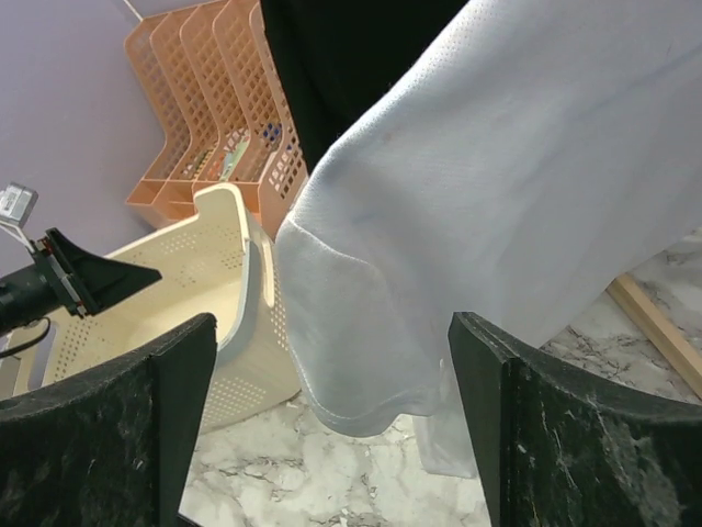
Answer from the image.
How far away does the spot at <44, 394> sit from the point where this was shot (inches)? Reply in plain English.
The spot at <44, 394> is at a depth of 3.1 inches.
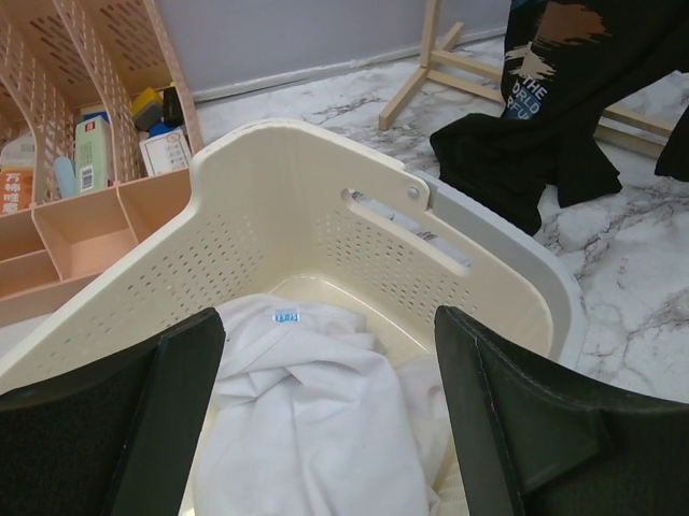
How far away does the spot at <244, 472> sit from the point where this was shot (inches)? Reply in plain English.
The spot at <244, 472> is at a depth of 12.5 inches.
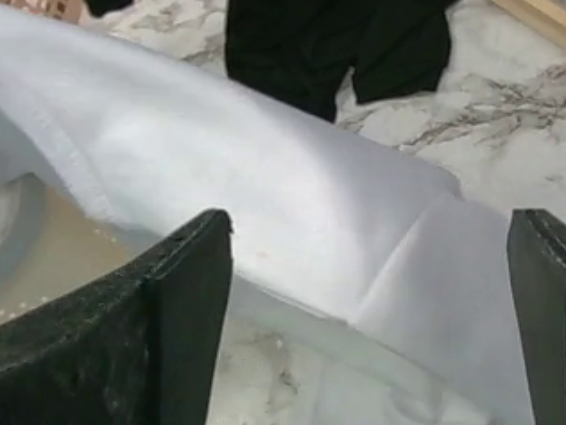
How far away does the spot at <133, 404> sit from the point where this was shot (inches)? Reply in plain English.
The spot at <133, 404> is at a depth of 3.9 inches.
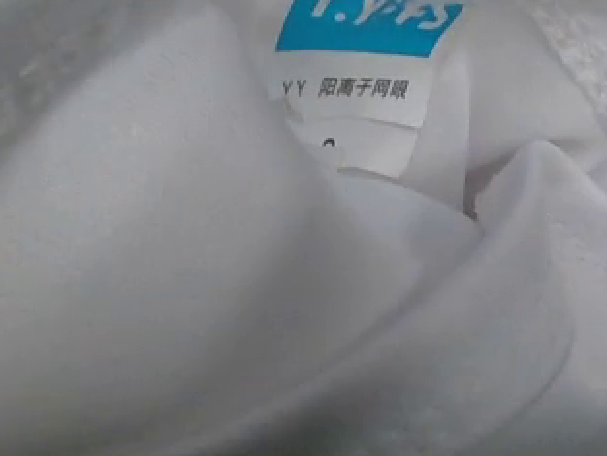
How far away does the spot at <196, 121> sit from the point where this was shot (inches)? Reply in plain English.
The spot at <196, 121> is at a depth of 2.8 inches.
